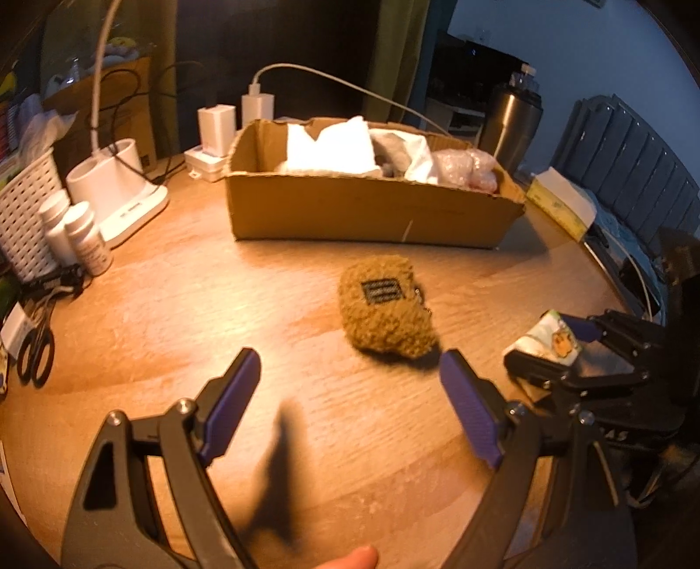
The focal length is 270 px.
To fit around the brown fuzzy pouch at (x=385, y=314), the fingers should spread 0.053 m.
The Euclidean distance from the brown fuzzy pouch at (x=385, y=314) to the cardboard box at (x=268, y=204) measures 0.114 m.
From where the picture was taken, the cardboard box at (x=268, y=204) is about 0.183 m away.
